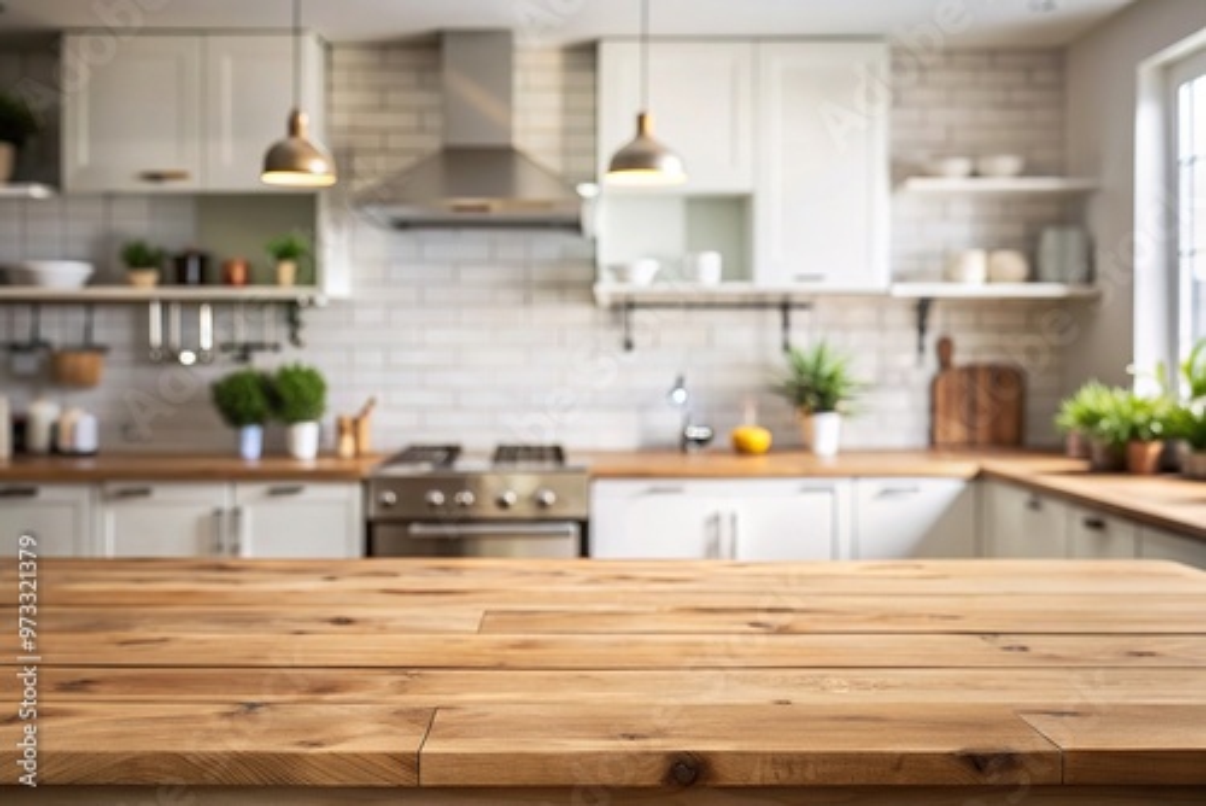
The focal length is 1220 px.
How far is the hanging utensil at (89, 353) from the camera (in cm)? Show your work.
Edge pixels: (92, 303), (71, 387)
True span: about 35.8 cm
Apparent span = sqrt((92 - 71)^2 + (387 - 303)^2) = 87 px
Distance = focal length * true span / apparent span = 1220 * 35.8 / 87 = 502.0 cm
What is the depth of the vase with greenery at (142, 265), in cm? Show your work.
Edge pixels: (142, 239), (142, 286)
True span: about 18.9 cm
Apparent span = 286 - 239 = 47 px
Distance = focal length * true span / apparent span = 1220 * 18.9 / 47 = 490.6 cm
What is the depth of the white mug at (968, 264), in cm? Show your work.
Edge pixels: (944, 265), (986, 265)
True span: about 17.4 cm
Apparent span = 986 - 944 = 42 px
Distance = focal length * true span / apparent span = 1220 * 17.4 / 42 = 505.4 cm
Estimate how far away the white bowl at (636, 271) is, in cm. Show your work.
Edge pixels: (604, 268), (660, 268)
True span: about 22.2 cm
Apparent span = 660 - 604 = 56 px
Distance = focal length * true span / apparent span = 1220 * 22.2 / 56 = 483.6 cm
